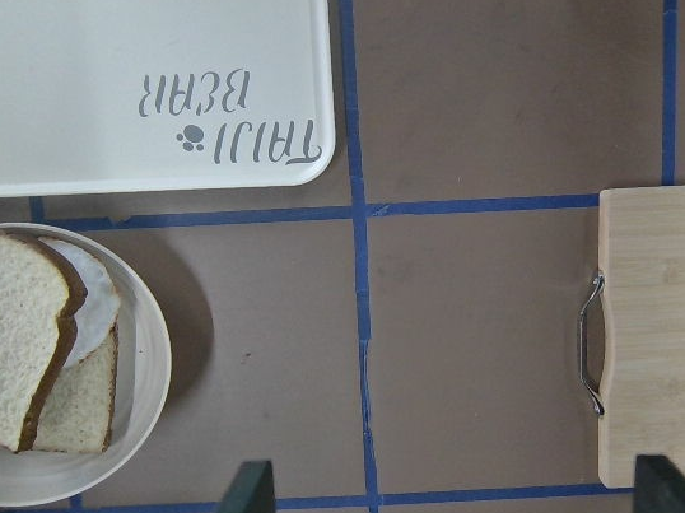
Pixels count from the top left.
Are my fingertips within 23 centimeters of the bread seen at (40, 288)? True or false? false
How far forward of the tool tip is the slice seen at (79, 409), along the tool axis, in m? 0.289 meters
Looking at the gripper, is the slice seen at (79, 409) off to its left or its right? left
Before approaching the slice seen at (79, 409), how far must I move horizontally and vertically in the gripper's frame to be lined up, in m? 0.266 meters to the left, 0.087 meters down
